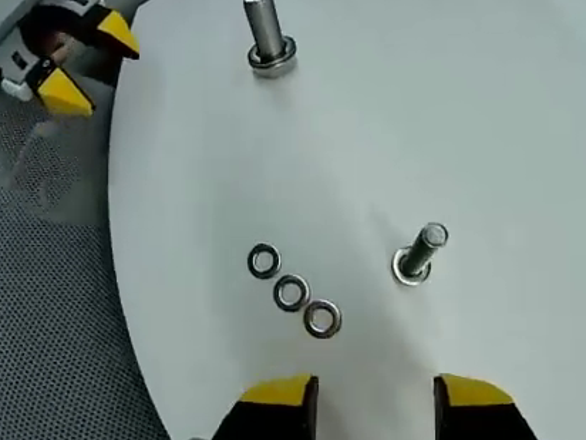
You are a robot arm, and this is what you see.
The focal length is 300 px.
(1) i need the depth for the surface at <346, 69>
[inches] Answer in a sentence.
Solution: I'd say 7.8 inches.
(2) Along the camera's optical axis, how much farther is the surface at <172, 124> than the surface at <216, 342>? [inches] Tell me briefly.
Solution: by 2.6 inches
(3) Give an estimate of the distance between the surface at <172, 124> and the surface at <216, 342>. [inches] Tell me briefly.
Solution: Straight line: 6.5 inches.
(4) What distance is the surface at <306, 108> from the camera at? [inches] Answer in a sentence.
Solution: It's about 7.6 inches away.
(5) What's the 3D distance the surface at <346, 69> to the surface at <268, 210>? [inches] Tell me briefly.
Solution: 4.7 inches or so.
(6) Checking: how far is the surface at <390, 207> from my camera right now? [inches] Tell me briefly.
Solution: Depth: 6.1 inches.
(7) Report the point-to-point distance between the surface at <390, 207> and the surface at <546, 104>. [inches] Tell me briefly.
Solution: approx 6.3 inches
